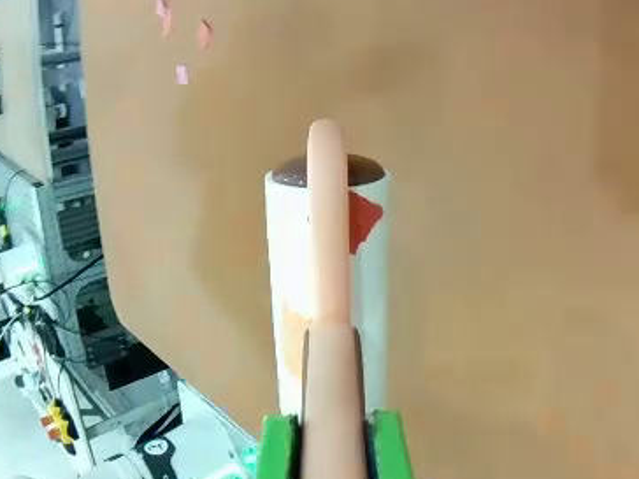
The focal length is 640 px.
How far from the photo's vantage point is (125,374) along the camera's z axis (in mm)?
2498

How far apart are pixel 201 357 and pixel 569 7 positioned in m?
0.61

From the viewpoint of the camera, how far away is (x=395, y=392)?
1.628ft

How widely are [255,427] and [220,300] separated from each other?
0.15 m

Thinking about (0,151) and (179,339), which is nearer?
(179,339)

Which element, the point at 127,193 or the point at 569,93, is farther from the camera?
the point at 127,193

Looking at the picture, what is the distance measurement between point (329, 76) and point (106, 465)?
70.2 cm

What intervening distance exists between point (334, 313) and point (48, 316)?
75.82 inches

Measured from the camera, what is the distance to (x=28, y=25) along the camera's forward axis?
1568mm

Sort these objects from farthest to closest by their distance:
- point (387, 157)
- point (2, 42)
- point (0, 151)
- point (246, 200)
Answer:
point (0, 151), point (2, 42), point (246, 200), point (387, 157)

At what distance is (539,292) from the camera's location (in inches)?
14.58

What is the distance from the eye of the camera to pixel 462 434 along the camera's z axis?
44.7cm

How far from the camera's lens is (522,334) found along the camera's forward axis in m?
0.39

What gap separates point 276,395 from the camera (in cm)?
65.0

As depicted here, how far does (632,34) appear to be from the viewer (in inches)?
11.40

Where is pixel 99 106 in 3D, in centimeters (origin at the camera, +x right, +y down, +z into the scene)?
(-32.2, -20.0, 88.9)

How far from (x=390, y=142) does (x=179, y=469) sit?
67.6cm

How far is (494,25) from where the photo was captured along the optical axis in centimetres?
35.7

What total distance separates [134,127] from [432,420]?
1.794 feet

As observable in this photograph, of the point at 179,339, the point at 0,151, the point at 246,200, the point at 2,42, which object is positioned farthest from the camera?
the point at 0,151

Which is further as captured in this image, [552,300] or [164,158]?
[164,158]

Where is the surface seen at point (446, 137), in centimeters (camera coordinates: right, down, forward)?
(8.2, -6.7, 40.5)

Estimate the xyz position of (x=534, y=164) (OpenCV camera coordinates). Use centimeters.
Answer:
(12.4, -4.6, 35.7)
